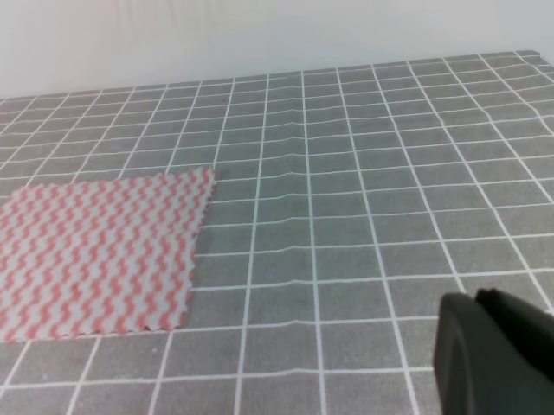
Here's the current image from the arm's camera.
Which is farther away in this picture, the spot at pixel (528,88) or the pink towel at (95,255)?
the spot at pixel (528,88)
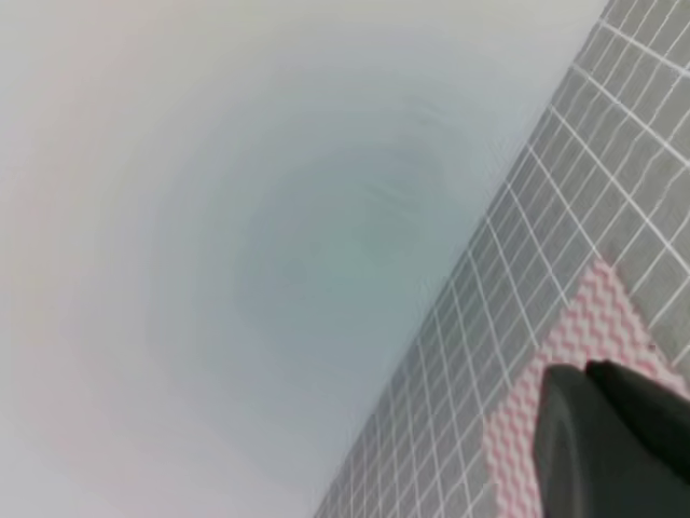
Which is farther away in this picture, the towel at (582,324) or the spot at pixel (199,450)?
the spot at pixel (199,450)
